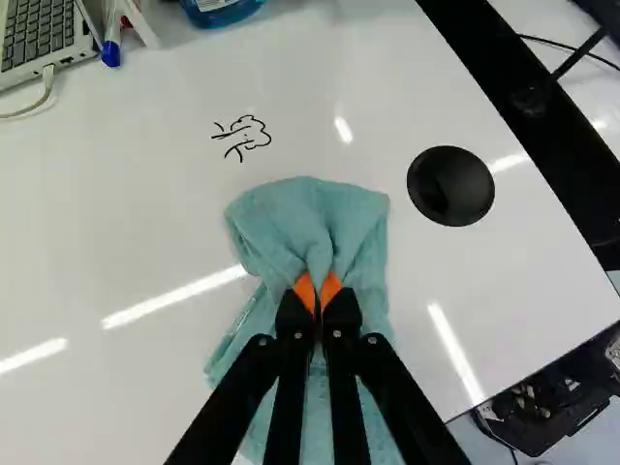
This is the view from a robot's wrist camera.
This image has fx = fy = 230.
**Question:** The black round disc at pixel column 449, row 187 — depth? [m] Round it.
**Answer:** From where the picture was taken, the black round disc at pixel column 449, row 187 is about 0.24 m away.

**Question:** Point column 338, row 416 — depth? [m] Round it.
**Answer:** From where the picture was taken, point column 338, row 416 is about 0.09 m away.

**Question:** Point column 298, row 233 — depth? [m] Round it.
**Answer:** From where the picture was taken, point column 298, row 233 is about 0.19 m away.

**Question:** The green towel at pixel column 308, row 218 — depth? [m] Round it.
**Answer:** From where the picture was taken, the green towel at pixel column 308, row 218 is about 0.20 m away.

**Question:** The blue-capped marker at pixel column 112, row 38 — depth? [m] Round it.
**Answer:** From where the picture was taken, the blue-capped marker at pixel column 112, row 38 is about 0.27 m away.

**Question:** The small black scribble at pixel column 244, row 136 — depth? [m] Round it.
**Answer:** From where the picture was taken, the small black scribble at pixel column 244, row 136 is about 0.25 m away.

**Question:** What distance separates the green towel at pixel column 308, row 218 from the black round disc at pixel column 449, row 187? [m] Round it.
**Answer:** The 3D distance between the green towel at pixel column 308, row 218 and the black round disc at pixel column 449, row 187 comes to 0.15 m.

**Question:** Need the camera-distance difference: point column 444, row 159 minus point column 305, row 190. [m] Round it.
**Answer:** Compared with point column 305, row 190, point column 444, row 159 is farther from the lens by 0.04 m.

